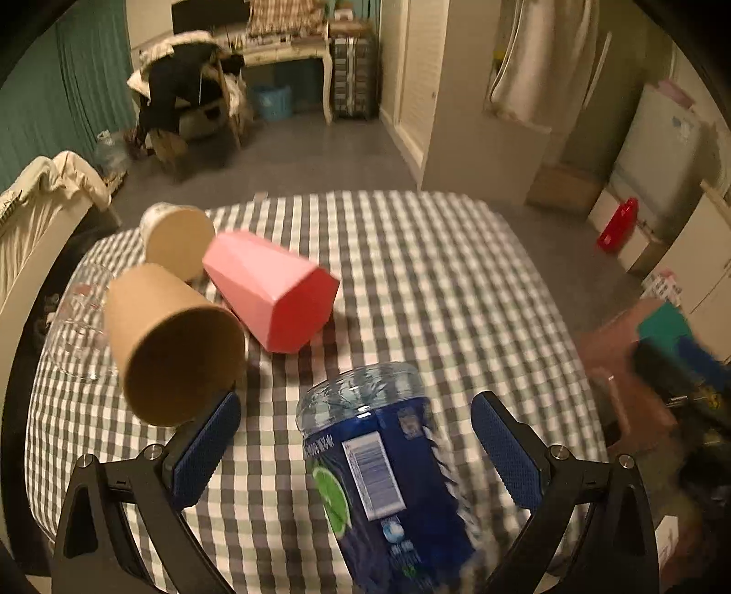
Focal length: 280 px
Please determine how far apart point <256, 225> and point <436, 195> are. Answer in cm.
Answer: 21.8 centimetres
Please determine how far apart point <467, 241> and point <279, 209> are. Answer in cm.
Answer: 20.8 centimetres
Please determine how far apart point <452, 135> and point <488, 121> are. Answer in cm.
Answer: 18.2 centimetres
